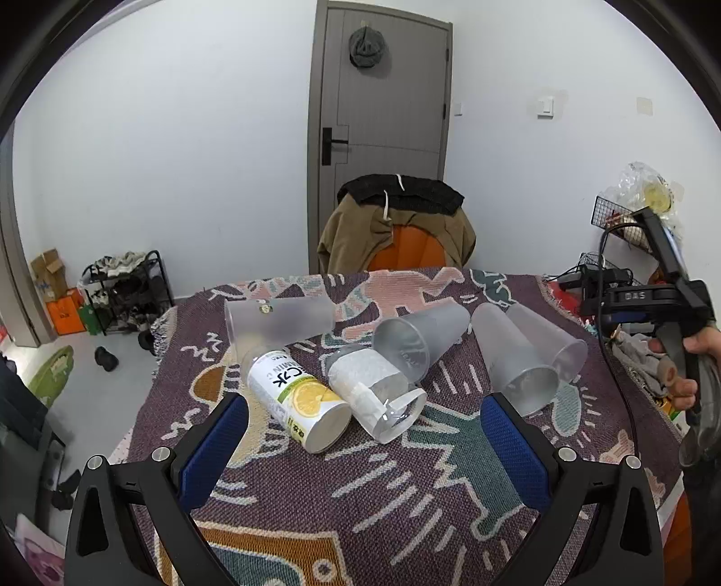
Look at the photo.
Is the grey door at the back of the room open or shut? Shut
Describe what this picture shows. A two-jawed gripper with blue pads faces a table with a patterned cloth, where several translucent cups and a container with a lemon on its label lie on their sides, with a grey door and a chair behind.
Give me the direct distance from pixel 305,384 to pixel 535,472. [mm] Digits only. 227
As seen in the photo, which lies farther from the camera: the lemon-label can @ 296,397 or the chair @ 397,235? chair
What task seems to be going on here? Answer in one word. Tidying
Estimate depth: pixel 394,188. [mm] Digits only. 1035
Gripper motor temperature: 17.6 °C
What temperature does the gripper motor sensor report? The gripper motor temperature is 17.6 °C.
